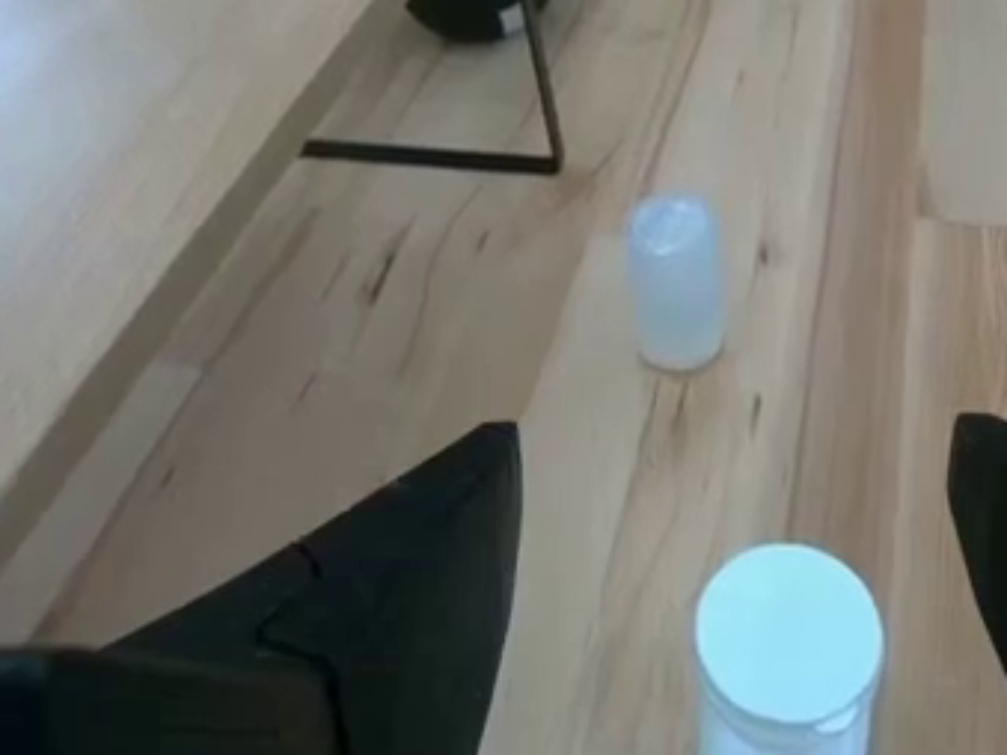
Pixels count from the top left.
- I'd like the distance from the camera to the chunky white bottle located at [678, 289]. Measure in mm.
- 327 millimetres.
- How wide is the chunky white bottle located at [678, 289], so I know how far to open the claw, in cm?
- It's about 3.2 centimetres across.
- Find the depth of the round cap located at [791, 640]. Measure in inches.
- It's about 7.8 inches away.
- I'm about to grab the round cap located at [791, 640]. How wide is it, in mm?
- The round cap located at [791, 640]: about 38 millimetres.
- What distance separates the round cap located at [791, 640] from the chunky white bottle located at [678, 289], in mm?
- That's roughly 148 millimetres.
